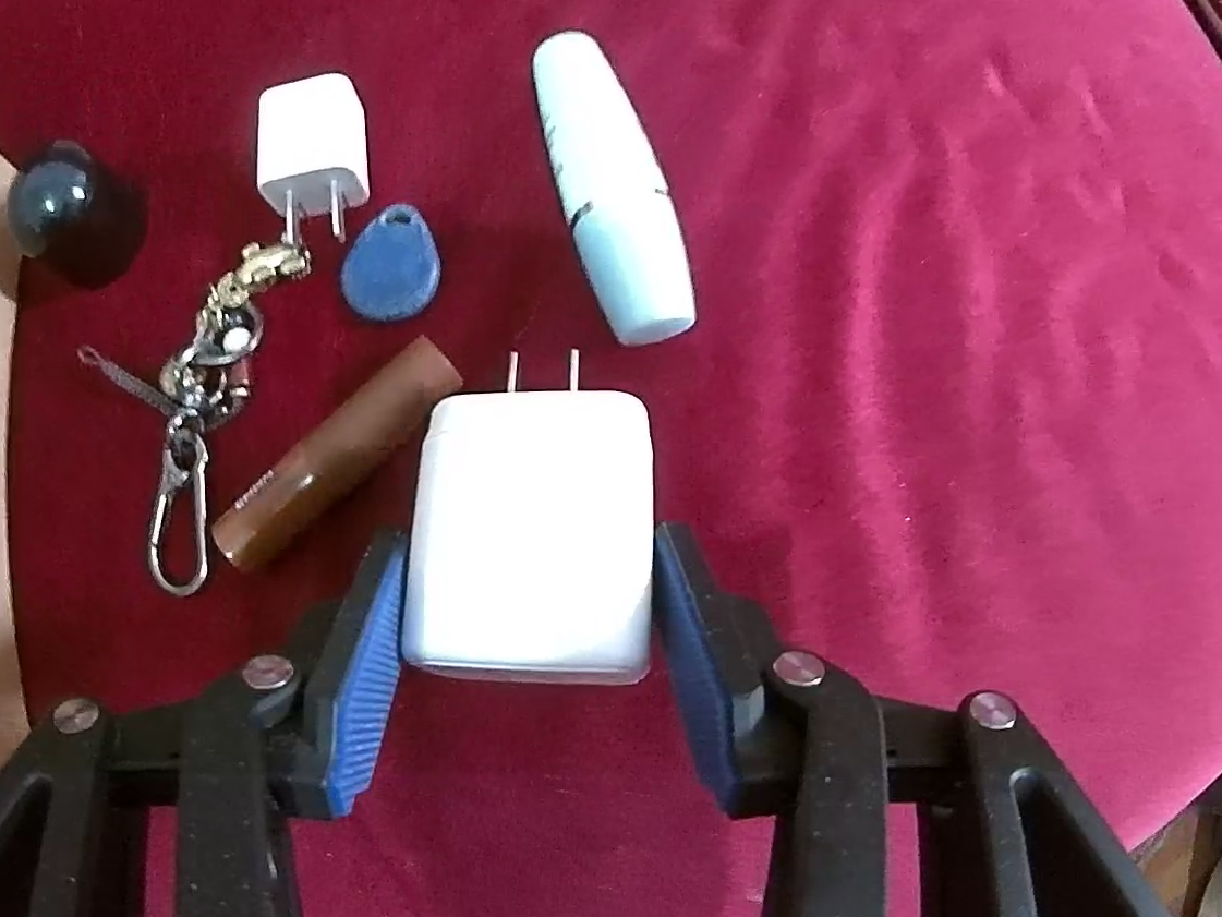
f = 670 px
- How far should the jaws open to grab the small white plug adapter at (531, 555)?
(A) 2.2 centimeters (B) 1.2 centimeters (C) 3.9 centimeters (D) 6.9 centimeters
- C
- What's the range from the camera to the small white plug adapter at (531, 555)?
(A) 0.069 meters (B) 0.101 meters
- B
